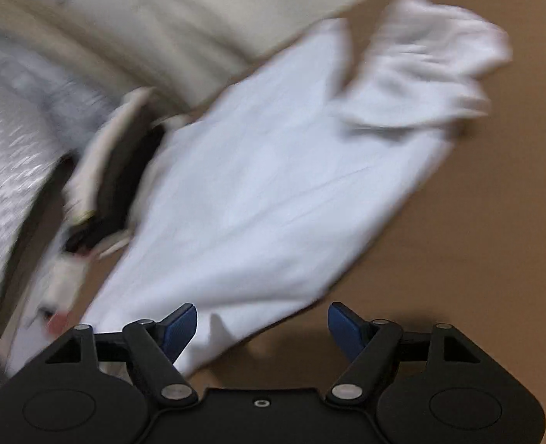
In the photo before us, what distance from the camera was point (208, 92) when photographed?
101.7cm

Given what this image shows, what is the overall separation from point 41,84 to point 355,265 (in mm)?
1541

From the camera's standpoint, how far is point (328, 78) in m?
0.318

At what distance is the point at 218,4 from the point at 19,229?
39.76 inches

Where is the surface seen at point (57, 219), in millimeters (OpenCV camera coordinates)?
(-923, -36, 1008)

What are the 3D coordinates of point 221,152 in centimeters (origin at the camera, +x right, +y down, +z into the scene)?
(-7.5, -10.3, 41.7)

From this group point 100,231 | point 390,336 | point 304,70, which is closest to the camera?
point 390,336

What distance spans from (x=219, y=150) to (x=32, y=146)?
96.6 centimetres

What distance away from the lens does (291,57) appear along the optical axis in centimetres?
44.6

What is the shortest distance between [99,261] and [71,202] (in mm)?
240

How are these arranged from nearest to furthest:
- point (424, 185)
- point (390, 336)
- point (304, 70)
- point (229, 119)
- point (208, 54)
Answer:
point (390, 336), point (424, 185), point (304, 70), point (229, 119), point (208, 54)

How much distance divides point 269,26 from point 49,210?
3.621 feet

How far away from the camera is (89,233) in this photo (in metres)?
0.626

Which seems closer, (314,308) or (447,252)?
(447,252)

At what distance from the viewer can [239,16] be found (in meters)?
0.685

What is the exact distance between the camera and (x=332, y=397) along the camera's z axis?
0.054 meters

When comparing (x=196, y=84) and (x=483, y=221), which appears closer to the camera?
(x=483, y=221)

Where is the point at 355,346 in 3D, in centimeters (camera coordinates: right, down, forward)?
(3.1, 4.5, 9.8)

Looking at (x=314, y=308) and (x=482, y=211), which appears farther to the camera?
(x=314, y=308)

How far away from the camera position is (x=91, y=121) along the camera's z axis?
3.638 feet

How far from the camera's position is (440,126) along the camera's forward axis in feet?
0.568

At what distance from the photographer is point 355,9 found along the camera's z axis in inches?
16.89

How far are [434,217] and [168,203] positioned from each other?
426mm
